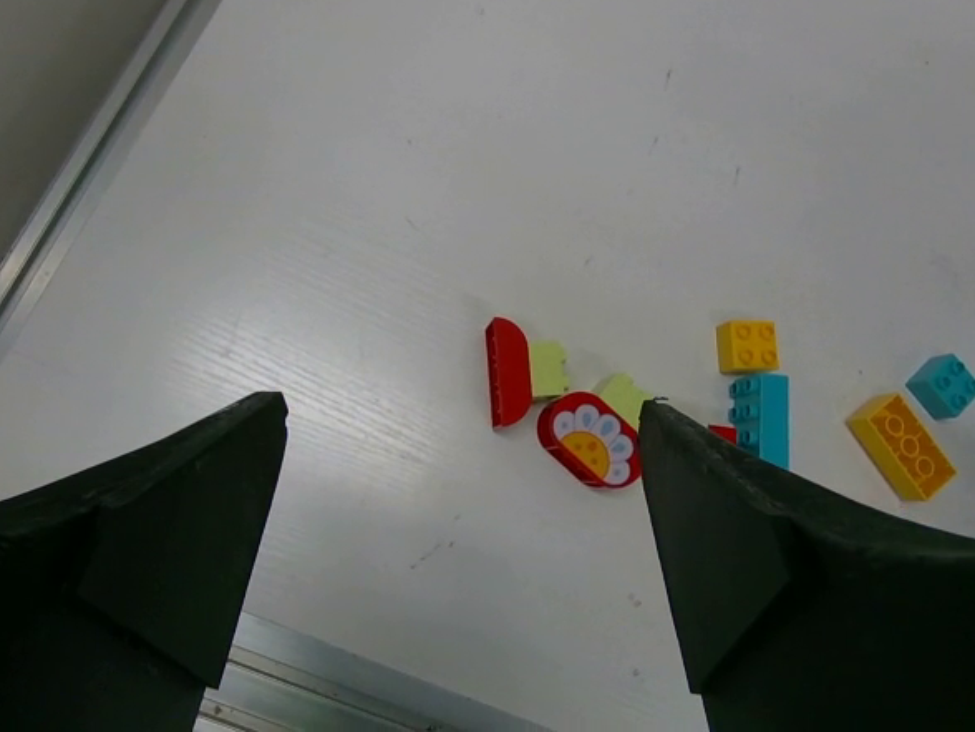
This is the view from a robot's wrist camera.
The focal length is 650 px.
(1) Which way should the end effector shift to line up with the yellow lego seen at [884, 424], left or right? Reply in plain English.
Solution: Should be right.
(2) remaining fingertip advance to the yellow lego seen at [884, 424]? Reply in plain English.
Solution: The yellow lego seen at [884, 424] is 14.2 centimeters ahead.
